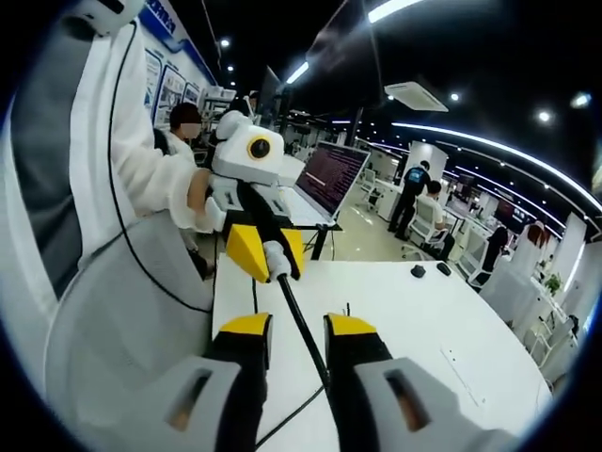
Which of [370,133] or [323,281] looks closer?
[323,281]

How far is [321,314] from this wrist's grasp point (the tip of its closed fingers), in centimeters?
37.4

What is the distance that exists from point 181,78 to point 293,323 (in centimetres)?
318.7

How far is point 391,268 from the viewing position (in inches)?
29.84

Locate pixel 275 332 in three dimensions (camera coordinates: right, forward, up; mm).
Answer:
(-57, 381, -226)

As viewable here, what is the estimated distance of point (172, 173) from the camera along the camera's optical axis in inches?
9.91

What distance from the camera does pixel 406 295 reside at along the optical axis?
23.88 inches

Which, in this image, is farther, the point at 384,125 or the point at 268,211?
the point at 384,125

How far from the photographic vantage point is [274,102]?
4.275 feet

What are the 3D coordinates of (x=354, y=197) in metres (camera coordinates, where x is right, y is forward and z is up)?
(1.301, 4.754, 0.748)

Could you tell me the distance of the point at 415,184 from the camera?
9.351 ft

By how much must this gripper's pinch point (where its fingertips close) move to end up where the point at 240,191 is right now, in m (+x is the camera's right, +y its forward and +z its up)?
(-0.065, 0.065, 0.098)

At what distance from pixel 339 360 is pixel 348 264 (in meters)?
0.671

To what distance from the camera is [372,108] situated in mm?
386

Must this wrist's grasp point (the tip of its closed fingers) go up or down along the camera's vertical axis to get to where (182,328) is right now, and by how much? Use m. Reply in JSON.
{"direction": "down", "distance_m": 0.114}

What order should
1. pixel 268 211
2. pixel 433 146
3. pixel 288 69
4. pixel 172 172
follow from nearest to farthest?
pixel 268 211
pixel 172 172
pixel 288 69
pixel 433 146

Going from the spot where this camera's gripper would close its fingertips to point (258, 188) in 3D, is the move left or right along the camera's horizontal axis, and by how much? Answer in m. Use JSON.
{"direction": "left", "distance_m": 0.049}

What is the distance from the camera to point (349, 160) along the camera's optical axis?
59.9 centimetres

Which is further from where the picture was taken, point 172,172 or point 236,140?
point 172,172

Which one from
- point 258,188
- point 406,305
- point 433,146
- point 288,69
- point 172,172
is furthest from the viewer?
point 433,146

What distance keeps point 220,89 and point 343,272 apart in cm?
447.5

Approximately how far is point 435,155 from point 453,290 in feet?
18.361

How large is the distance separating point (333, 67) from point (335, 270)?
694 millimetres

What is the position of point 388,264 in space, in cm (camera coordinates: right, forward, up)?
(37.9, 79.3, -15.9)

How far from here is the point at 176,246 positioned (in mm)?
311

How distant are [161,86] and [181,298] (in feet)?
8.328

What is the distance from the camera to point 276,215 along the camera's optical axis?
171 millimetres
